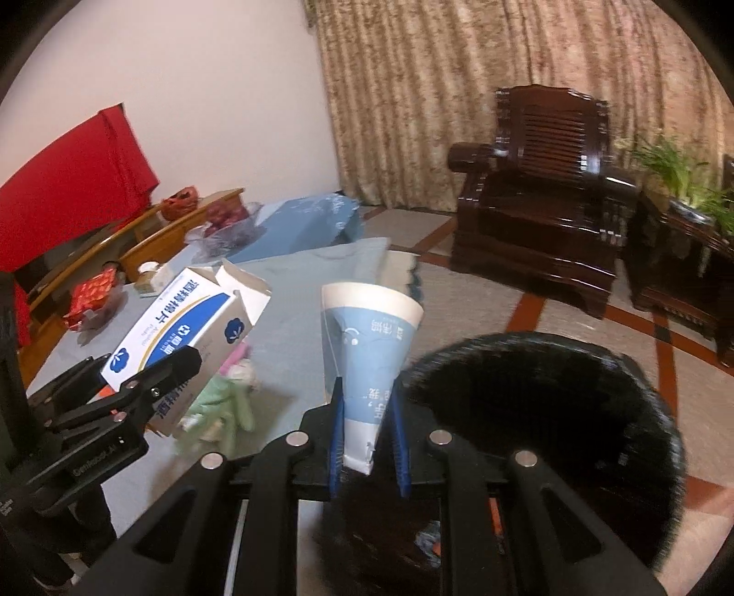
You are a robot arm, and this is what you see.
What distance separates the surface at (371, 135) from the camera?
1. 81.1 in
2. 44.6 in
1. 81.1 in
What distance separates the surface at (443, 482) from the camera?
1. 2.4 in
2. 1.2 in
1. 2.4 in
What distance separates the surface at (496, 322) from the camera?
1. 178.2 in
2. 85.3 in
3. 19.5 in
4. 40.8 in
4. 40.8 in
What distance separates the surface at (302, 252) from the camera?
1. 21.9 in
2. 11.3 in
1. 21.9 in
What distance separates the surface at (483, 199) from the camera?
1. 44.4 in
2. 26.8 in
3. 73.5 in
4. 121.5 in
1. 44.4 in
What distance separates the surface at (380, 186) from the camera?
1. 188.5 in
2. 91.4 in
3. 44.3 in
2. 91.4 in
